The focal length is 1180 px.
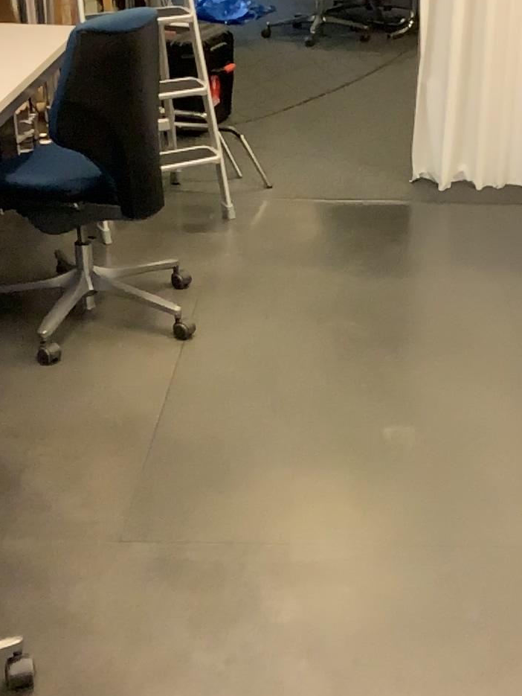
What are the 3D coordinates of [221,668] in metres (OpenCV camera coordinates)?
(-0.07, 0.59, 2.19)

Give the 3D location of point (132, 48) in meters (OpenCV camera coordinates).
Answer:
(-0.34, -0.80, 3.17)

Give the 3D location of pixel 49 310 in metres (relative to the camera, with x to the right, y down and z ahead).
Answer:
(-0.60, -0.11, 3.43)

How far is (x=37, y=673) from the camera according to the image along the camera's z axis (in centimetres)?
218

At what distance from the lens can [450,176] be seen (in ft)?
15.4

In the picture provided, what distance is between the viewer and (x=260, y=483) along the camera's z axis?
109 inches

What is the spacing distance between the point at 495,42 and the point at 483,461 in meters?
2.20

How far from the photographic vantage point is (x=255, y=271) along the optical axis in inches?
154

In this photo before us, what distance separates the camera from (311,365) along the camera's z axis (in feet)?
10.8

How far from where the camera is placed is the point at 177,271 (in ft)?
12.8

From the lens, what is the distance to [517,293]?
12.2 ft

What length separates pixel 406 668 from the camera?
217 centimetres

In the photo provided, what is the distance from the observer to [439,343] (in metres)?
3.42
